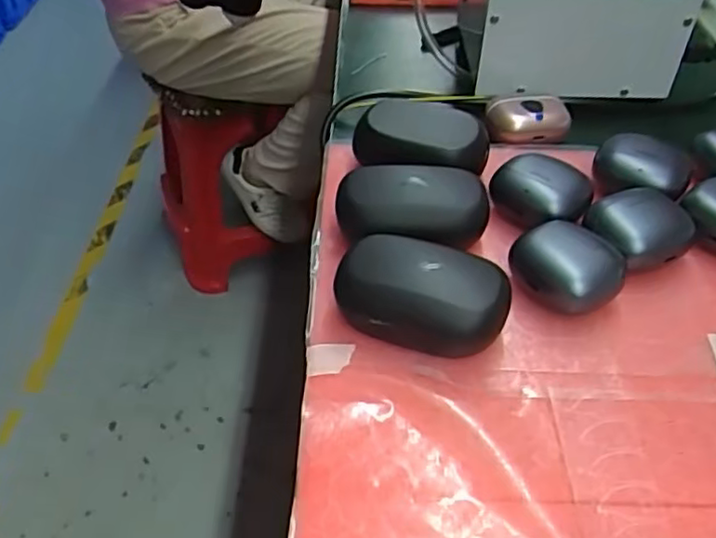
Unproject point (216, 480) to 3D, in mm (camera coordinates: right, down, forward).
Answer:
(-230, 343, 1075)

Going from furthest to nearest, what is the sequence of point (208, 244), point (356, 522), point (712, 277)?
point (208, 244), point (712, 277), point (356, 522)

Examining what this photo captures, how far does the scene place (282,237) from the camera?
128.2 centimetres

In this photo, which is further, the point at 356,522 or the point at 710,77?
the point at 710,77

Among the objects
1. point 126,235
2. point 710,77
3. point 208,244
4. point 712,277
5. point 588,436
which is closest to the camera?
point 588,436

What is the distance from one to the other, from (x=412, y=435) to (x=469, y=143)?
0.627 ft

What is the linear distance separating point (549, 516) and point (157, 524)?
0.90 metres

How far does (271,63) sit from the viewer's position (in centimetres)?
97.5

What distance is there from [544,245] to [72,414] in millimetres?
1020

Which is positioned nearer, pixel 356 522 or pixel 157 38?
pixel 356 522

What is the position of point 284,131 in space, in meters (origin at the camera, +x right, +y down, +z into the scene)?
(-0.120, -0.223, 1.080)

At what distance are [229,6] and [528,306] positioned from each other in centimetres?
38.2

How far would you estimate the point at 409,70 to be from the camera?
554 mm

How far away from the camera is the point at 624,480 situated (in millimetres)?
286

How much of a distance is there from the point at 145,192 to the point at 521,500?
57.27 inches

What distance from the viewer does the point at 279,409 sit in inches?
44.16

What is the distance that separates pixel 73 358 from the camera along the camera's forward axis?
49.26 inches

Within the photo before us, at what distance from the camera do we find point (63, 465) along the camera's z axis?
1077 mm

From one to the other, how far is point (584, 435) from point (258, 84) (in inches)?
33.17

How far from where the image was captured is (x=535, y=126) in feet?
1.53

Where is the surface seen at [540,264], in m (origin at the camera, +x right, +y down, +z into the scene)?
(0.095, -0.002, 0.346)

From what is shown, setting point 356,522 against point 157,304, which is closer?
point 356,522

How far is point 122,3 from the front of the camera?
1.03 metres
